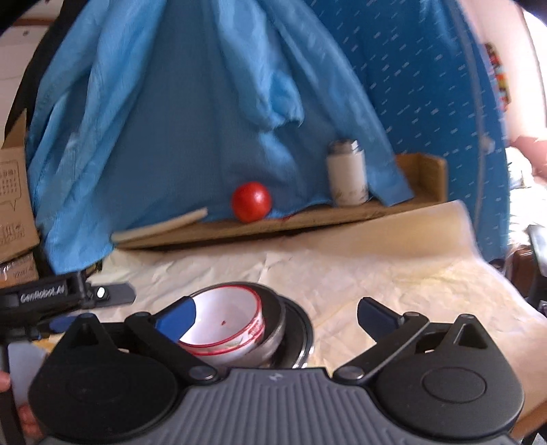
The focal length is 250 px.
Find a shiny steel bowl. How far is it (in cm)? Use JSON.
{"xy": [275, 330], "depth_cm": 20.2}
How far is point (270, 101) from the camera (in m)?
0.325
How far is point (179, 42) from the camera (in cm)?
36.4
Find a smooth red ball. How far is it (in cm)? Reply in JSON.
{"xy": [251, 202], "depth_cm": 42.4}
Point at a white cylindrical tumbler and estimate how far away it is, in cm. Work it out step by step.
Pixel: (347, 179)
Endpoints: (327, 175), (366, 171)
Apparent span = √((366 − 327)² + (175 − 171)²) = 39 px
Actual span ≈ 6.8 cm
Distance = focal length × actual span ÷ apparent span = 250 × 6.8 ÷ 39 = 43.6 cm
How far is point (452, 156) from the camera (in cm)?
39.8
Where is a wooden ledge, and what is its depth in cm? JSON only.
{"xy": [259, 224], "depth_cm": 43.5}
